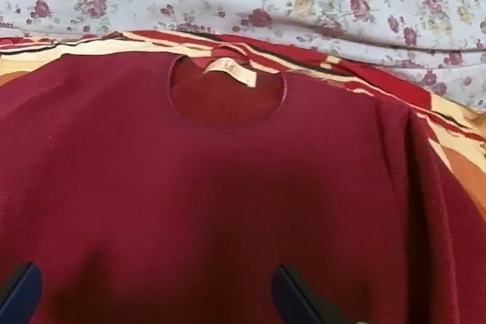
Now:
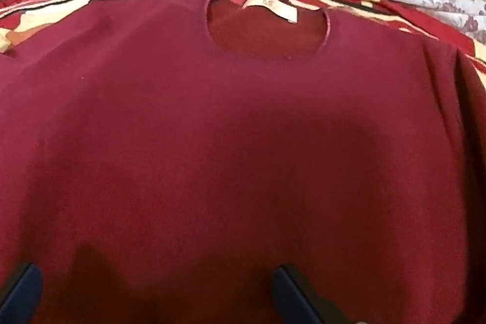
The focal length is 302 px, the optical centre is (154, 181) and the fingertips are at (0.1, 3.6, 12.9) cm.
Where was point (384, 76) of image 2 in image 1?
[334, 140]
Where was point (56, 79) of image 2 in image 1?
[25, 134]
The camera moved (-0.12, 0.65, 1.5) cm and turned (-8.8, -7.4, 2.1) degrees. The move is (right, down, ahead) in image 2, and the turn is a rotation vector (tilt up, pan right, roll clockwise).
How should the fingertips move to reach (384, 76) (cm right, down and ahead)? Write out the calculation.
Same point in image 1: (334, 140)
Lens distortion: too large to triangulate
Depth by eye ≈ 14.7 cm
Right of the camera ≈ 15.1 cm
Down from the camera ≈ -6.9 cm
Offset = (right, down, depth) - fingertips = (15.1, -6.9, 14.7) - (0.1, 3.6, 12.9) = (15.0, -10.5, 1.8) cm
Would the fingertips close on that exact spot? no
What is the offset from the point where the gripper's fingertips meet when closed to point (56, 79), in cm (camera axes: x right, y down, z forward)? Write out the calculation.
Same point in image 1: (25, 134)
Lens distortion: too large to triangulate
Depth by eye ≈ 18.4 cm
Right of the camera ≈ -6.5 cm
Down from the camera ≈ -6.8 cm
Offset = (right, down, depth) - fingertips = (-6.5, -6.8, 18.4) - (0.1, 3.6, 12.9) = (-6.6, -10.4, 5.5) cm
Would the fingertips close on that exact spot? no
